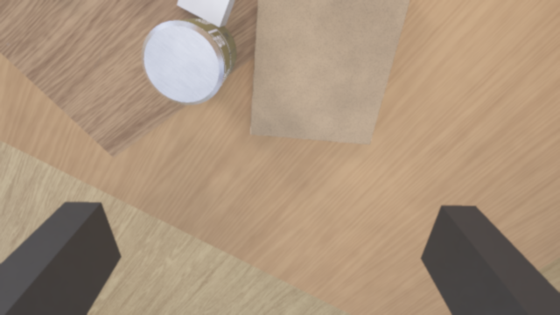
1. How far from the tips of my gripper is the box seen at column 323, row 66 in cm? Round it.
Roughly 29 centimetres
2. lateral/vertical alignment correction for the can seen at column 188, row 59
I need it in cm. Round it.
Left 8 centimetres and up 1 centimetre
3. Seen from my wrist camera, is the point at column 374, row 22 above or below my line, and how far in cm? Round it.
Up 4 centimetres
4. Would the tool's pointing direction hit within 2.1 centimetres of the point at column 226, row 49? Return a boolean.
False
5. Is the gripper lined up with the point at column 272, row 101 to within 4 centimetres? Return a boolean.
False
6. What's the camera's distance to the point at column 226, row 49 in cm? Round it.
Roughly 28 centimetres
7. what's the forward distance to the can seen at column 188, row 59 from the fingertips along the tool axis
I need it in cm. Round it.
Roughly 20 centimetres
